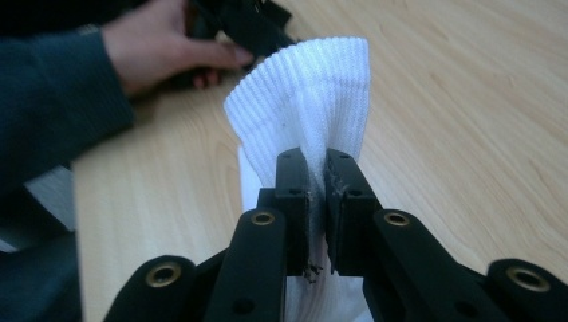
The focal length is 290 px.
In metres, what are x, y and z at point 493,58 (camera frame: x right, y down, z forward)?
(0.223, -0.109, 0.307)

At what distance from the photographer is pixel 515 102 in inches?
10.75

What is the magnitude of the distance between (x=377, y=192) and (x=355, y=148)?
109mm

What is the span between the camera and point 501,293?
0.053 metres

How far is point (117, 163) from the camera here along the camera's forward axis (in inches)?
10.09

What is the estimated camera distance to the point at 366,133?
0.261 metres

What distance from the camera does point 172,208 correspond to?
0.231m

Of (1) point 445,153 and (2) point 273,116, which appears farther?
(1) point 445,153

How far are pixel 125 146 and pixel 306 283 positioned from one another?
9.31 inches

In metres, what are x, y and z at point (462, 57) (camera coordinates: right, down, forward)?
(0.192, -0.111, 0.310)

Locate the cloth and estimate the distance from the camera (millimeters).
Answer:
(302, 94), 108 millimeters

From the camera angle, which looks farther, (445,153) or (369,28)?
(369,28)

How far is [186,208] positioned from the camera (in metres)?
0.230

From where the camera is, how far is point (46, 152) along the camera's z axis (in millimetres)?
232

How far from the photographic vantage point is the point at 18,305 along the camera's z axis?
0.714ft

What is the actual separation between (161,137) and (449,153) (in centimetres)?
25.6

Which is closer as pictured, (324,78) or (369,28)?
(324,78)

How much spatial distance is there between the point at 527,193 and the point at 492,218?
0.039 m
